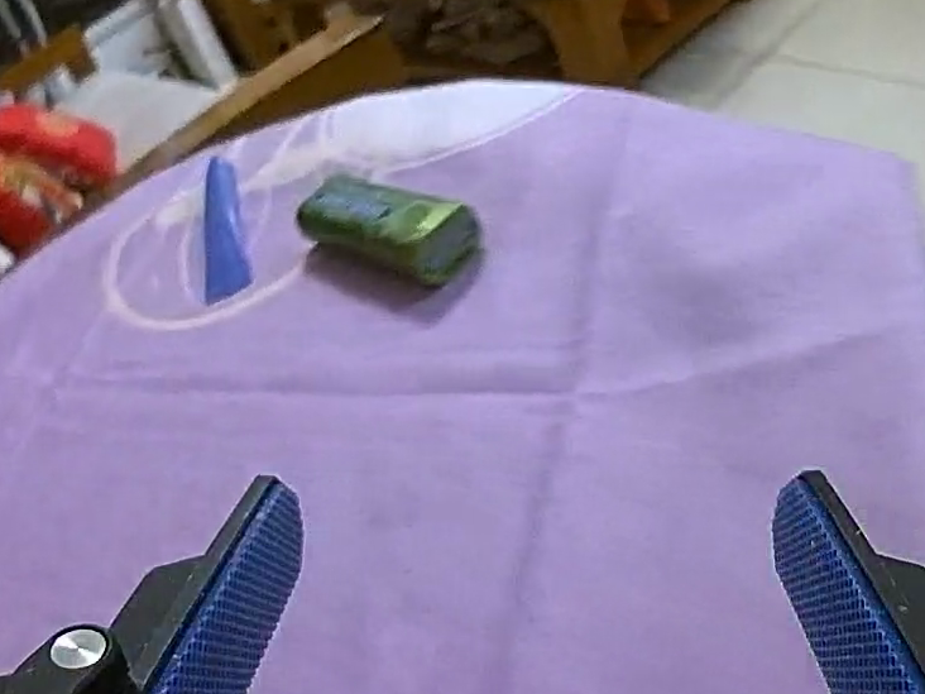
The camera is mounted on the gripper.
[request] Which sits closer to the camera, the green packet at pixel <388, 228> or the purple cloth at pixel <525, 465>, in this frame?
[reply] purple cloth
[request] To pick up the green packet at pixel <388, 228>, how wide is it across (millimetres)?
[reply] 33
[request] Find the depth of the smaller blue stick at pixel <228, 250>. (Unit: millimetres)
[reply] 325
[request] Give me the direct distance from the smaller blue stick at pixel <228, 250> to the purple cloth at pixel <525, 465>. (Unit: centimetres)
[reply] 19.2
